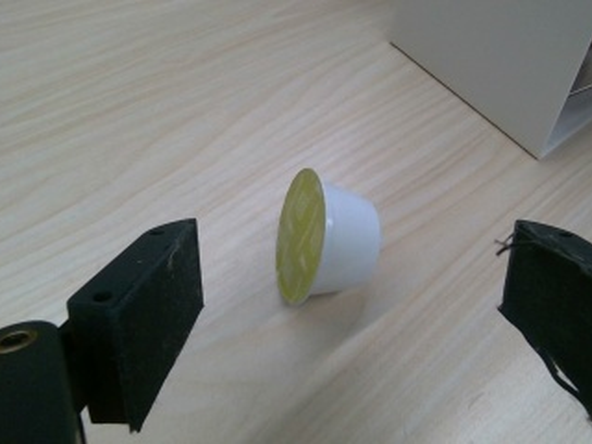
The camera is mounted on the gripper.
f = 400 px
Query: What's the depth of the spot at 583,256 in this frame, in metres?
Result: 0.075 m
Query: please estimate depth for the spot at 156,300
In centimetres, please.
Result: 7.8 cm
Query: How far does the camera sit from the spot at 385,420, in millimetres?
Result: 150 mm
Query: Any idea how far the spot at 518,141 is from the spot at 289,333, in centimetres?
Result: 17.0 cm
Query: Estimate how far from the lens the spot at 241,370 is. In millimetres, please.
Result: 159 mm
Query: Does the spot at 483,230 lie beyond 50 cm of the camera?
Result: no
